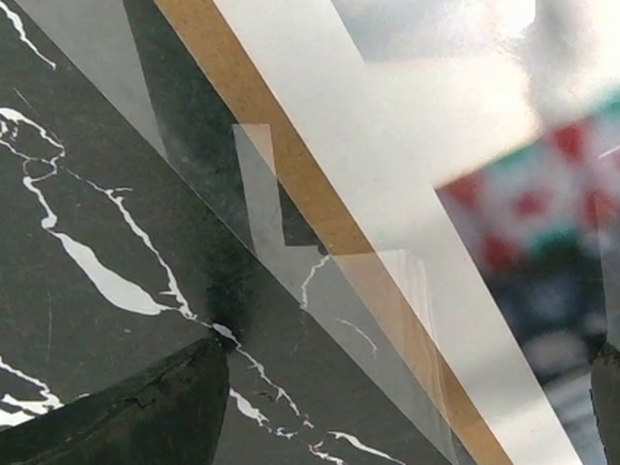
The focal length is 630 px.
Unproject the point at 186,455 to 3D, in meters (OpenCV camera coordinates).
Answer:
(-0.023, 0.043, 0.124)

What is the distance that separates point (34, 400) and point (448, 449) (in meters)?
0.109

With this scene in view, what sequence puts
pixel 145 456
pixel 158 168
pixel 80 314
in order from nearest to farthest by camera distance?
1. pixel 145 456
2. pixel 158 168
3. pixel 80 314

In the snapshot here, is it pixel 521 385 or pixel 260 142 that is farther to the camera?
pixel 521 385

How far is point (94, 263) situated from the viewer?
145 mm

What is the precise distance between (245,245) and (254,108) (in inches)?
1.25

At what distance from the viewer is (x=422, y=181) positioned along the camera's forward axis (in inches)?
4.76

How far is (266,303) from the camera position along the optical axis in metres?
0.146

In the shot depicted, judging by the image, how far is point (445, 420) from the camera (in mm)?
160

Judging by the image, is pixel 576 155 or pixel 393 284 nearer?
pixel 576 155

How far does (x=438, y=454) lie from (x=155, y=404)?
0.090 meters

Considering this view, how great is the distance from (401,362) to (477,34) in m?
0.079

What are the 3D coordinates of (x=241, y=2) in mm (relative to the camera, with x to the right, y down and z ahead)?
(-10, -37, 108)

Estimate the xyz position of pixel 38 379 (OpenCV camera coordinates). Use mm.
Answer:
(-66, 37, 167)

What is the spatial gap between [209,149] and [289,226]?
0.022 metres

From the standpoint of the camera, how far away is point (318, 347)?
0.152m

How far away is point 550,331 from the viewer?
13.7 cm

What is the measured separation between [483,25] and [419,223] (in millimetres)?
40

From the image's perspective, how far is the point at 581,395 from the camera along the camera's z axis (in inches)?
5.80

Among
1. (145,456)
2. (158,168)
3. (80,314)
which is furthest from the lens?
(80,314)

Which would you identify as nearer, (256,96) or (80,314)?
(256,96)

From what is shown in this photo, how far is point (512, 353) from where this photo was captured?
0.142 m

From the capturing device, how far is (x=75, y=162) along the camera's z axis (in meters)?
0.131
